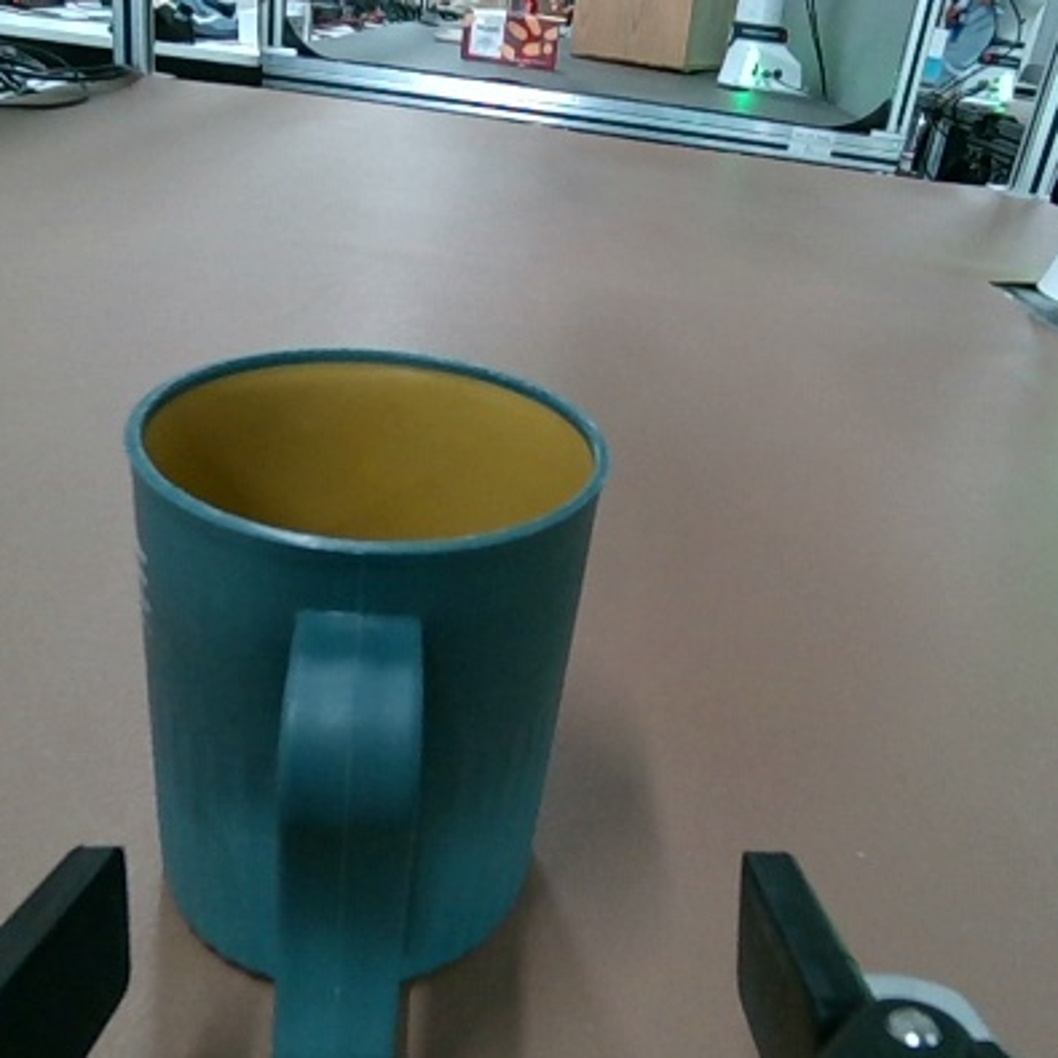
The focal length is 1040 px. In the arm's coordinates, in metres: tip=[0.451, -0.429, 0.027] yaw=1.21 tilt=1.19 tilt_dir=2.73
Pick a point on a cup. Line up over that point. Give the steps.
Cup: at (368, 518)
Going straight down, the gripper lands at: (423, 1025)
Error right in the image ≈ -0.021 m
Error up in the image ≈ 0.075 m
Image right, in the arm's axes = (cos(yaw), sin(yaw)) = (cos(1.21), sin(1.21)) = (0.353, 0.936)
Image up, in the arm's axes = (-sin(yaw), cos(yaw)) = (-0.936, 0.353)
Move = error right * image right + error up * image up = -0.021 * (0.353, 0.936) + 0.075 * (-0.936, 0.353) = (-0.078, 0.007) m
Goal = tip + move = (0.451, -0.429) + (-0.078, 0.007) = (0.373, -0.422) m
Length of the move = sqrt((-0.078)^2 + 0.007^2) = 0.078 m
Already lined up (within 0.02 m)? 0.078 >= 0.02, so no
